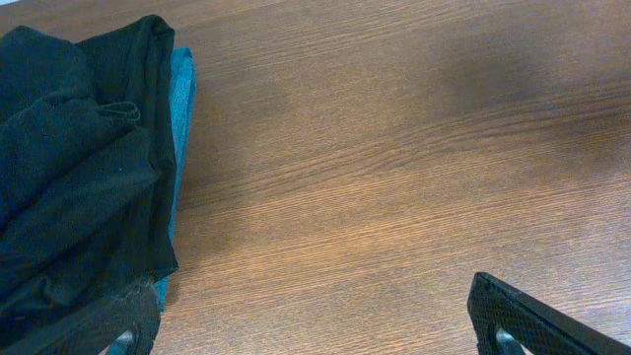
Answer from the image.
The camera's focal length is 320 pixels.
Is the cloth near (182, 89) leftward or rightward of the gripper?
Left
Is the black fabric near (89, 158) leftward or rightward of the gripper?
Left
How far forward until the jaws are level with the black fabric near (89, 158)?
5.4 inches
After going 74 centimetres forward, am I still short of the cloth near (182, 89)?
No
